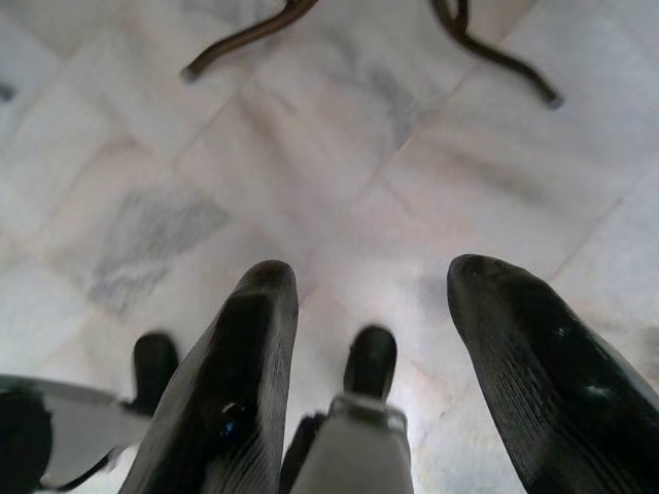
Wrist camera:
camera-to-pixel x=628, y=197 distance: 68.2 centimeters
depth reading for pixel x=290, y=301: 9.6 centimeters
depth at pixel x=417, y=386: 63.5 centimeters
camera range to pixel x=44, y=201: 69.8 centimeters
pixel x=370, y=345 z distance from camera: 62.8 centimeters
measured depth of pixel x=19, y=310: 66.9 centimeters
Euclidean distance pixel x=19, y=310 to pixel x=628, y=197: 101.0 centimeters
camera-to-pixel x=491, y=210 distance: 67.6 centimeters
